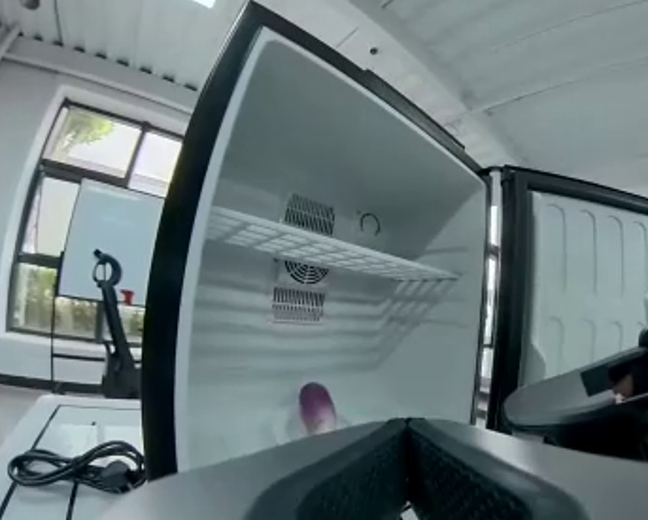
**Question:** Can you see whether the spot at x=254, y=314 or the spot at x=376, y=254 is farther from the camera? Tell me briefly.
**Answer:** The spot at x=254, y=314 sits farther back.

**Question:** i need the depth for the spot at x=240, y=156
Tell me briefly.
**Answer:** It's about 38 centimetres away.

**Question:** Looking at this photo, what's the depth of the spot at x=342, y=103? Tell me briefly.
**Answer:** It's about 29 centimetres away.

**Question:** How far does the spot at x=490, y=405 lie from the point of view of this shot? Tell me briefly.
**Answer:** 32 centimetres or so.

